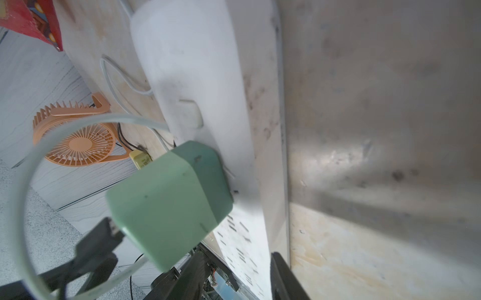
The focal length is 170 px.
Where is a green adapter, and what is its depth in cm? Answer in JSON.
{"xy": [169, 204], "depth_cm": 6.8}
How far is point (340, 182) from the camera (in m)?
0.07
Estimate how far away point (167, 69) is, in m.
0.07
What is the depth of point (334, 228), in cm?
9.0
